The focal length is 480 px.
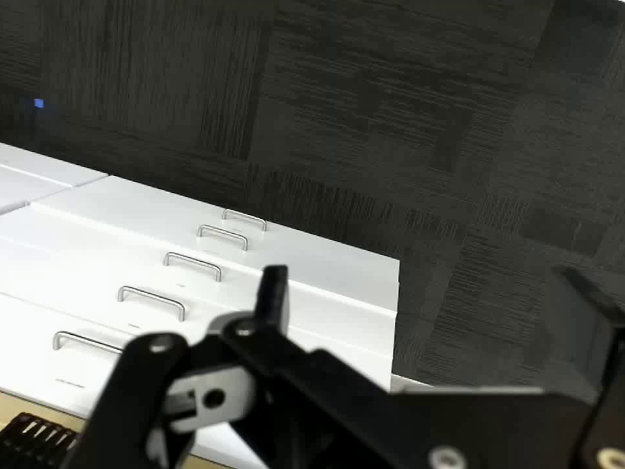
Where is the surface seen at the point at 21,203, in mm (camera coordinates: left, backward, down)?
(601, -1013, -64)

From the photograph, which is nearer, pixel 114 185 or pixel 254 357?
pixel 254 357

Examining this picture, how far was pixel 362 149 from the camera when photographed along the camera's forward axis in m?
1.248

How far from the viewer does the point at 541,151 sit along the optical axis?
1.163 m

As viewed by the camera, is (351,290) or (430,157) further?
(430,157)

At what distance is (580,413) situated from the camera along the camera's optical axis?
8.9cm

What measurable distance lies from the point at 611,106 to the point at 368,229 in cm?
65.6

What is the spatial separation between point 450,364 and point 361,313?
64.0 centimetres

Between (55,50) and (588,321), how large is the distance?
1.510 meters

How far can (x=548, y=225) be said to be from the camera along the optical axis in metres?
1.219

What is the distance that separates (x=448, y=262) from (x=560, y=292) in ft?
3.919

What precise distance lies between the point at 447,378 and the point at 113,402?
146.0 centimetres

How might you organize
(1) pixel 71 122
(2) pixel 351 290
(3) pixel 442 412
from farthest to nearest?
(1) pixel 71 122 > (2) pixel 351 290 > (3) pixel 442 412

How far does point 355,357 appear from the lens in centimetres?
76.2

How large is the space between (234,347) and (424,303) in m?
1.307

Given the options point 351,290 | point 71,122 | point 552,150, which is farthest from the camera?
point 71,122

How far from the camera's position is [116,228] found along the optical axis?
1.002 meters

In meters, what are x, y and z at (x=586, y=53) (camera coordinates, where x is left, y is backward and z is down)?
(-0.628, -1.074, -0.415)

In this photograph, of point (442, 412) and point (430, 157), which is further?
point (430, 157)

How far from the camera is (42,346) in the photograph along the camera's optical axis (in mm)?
630

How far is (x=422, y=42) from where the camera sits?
113.5cm

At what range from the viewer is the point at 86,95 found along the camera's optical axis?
1348mm

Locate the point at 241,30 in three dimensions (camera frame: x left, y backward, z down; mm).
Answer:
(178, -1208, -511)
